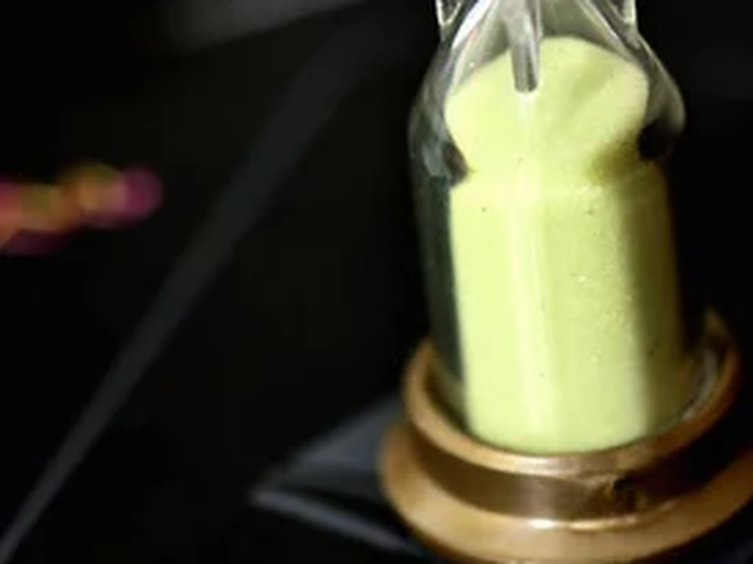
Based on this photo, what's the distance between the green sand located at (562, 258) and the gold metal base located at (579, 485), in cm? Number only. 1.7
how far the point at (39, 264) from the point at (518, 20)
[cm] Number only. 6.6
How far is the green sand from where the picture was taken, in cm? Number only. 28.6
How much is the distance from the point at (269, 423) to the point at (521, 398), in cm? Number only. 2.9
i need the depth for the point at (269, 423)
[cm] Number only. 31.4
How far back from the lens is the gold metal base, in cm? Number only. 29.0
How far back from the lens is the point at (39, 264), in cm? Number only. 33.3
From the camera, how far is the point at (518, 20), in cm? Number only. 28.4
